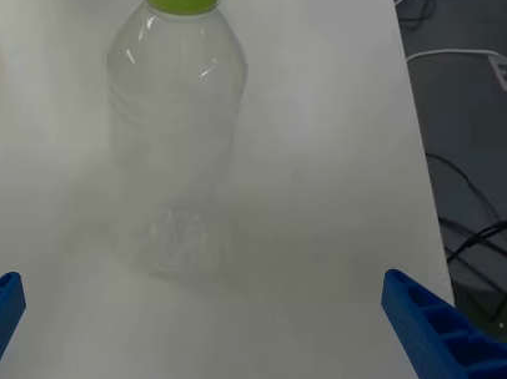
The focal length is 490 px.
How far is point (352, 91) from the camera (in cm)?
47.0
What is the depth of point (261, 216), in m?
0.36
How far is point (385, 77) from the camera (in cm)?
49.0
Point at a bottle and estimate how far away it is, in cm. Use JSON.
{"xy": [176, 84], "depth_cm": 20.4}
